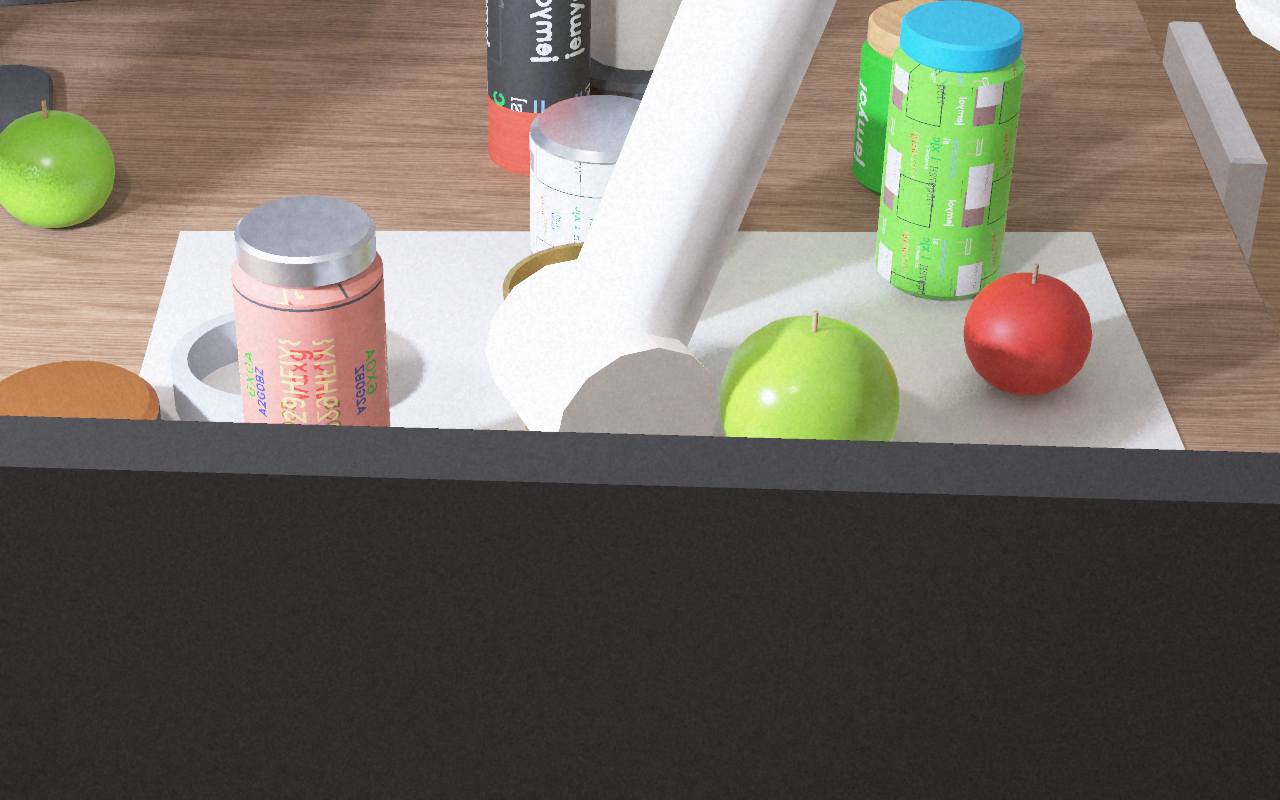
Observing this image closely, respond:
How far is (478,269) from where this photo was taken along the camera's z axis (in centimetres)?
123.0

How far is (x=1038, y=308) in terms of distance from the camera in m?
1.099

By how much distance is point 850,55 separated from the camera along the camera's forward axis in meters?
1.484

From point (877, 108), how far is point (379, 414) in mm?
426

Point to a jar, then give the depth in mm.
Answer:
[949,149], 1157 mm

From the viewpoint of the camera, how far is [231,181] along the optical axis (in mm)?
1313

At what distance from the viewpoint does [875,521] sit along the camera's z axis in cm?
49.1

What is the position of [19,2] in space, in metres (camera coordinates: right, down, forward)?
(-0.359, -0.230, 1.311)

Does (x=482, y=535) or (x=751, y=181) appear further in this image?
(x=751, y=181)

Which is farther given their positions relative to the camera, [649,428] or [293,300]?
[293,300]

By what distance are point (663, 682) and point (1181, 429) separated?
0.651m

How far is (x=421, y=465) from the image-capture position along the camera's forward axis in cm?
49.2

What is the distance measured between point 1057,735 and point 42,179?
837 millimetres

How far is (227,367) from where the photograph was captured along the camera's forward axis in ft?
3.737

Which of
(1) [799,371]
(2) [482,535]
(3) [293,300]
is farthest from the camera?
(1) [799,371]

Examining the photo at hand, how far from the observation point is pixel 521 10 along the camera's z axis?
127.4 centimetres

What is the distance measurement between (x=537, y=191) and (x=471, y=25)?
1.340ft

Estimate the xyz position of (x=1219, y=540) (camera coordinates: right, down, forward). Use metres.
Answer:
(0.126, 0.031, 0.492)
